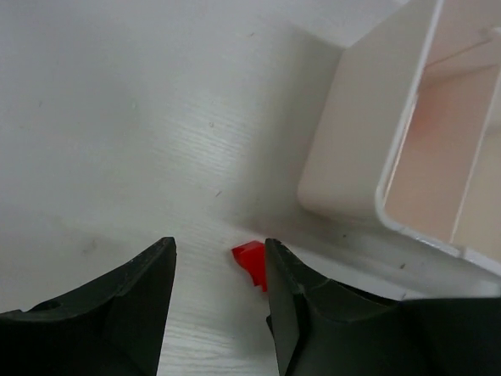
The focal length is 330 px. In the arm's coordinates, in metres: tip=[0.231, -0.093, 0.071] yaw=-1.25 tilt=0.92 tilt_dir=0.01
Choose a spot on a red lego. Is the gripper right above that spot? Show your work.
Red lego: at (252, 259)
Going straight down, the gripper lands at: (189, 230)
Offset right in the image ~ 0.039 m
Offset up in the image ~ -0.019 m
Image right, in the arm's axes = (cos(yaw), sin(yaw)) = (cos(-1.25), sin(-1.25)) = (0.315, -0.949)
Image up, in the arm's axes = (-sin(yaw), cos(yaw)) = (0.949, 0.315)
Move = offset right * image right + offset up * image up = 0.039 * (0.315, -0.949) + (-0.019) * (0.949, 0.315) = (-0.006, -0.043) m
Target = tip + move = (0.231, -0.093) + (-0.006, -0.043) = (0.225, -0.136) m
Length of the move = sqrt((-0.006)**2 + (-0.043)**2) = 0.043 m
Lined up (within 0.02 m)? 0.043 >= 0.02, so no
